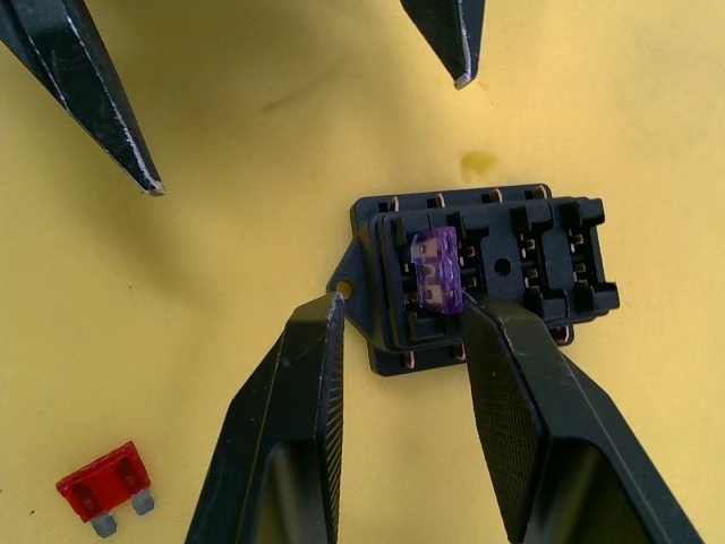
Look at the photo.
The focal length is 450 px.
Input: Along the viewing direction, how far away is point [325, 321]?
Output: 8.1 centimetres
Input: Need the farther of point [656, 190] and the tiny purple blade fuse seen at [435, 270] from the camera.
Output: Point [656, 190]
Input: Estimate the distance between the camera and point [73, 17].
Output: 8.0 centimetres
